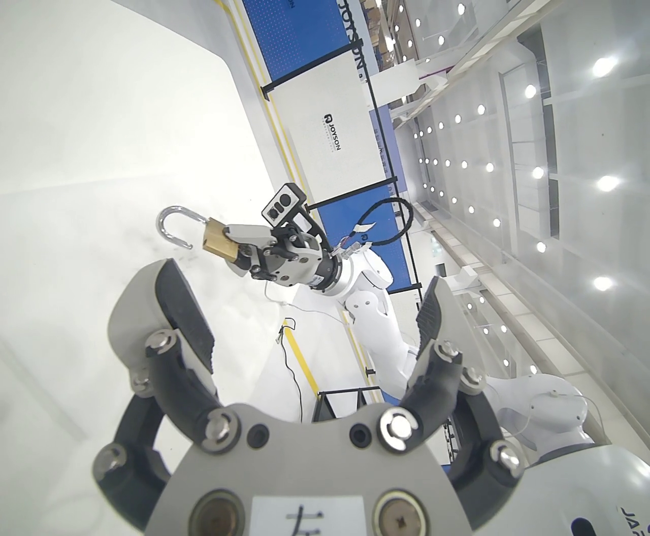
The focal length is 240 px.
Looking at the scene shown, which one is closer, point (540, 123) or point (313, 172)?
point (313, 172)

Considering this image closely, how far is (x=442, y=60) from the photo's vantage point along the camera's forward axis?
6.875 m

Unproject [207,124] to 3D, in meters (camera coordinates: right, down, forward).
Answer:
(-0.196, -0.258, 0.426)

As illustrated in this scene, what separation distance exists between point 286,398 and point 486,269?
7.955 m

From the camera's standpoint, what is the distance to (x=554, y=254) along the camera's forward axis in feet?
19.336

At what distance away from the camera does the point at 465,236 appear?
799.6 centimetres

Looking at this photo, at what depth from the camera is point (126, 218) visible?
9.94 inches

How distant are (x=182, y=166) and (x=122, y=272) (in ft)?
0.620

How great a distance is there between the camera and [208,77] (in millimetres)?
457

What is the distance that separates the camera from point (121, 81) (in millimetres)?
270

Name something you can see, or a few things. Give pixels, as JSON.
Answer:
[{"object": "silver shackle", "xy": [162, 223]}]

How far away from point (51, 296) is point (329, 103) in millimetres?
3011

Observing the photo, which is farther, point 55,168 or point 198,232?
point 198,232

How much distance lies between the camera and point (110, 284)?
225 millimetres

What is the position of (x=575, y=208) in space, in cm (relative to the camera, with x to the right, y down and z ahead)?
(608.5, -138.5, 526.5)

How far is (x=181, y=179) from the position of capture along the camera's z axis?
34.3cm

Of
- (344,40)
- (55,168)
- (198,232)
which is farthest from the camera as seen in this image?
(344,40)

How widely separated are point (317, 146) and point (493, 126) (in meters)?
6.674
